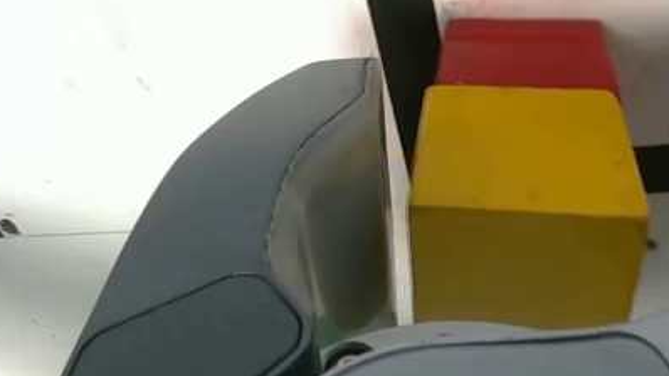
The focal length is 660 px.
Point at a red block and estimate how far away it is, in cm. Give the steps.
Pixel: (484, 52)
Edge pixels: (442, 45), (611, 60)
Span in pixels = sqrt((611 - 442)**2 + (60 - 45)**2) = 170 px
Physical span ~ 4.0 cm
Distance from the camera = focal length * physical span / span in pixels = 660 * 4.0 / 170 = 15.5 cm
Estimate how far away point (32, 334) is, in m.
0.299
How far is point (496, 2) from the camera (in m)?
0.174
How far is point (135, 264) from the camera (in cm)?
7.8
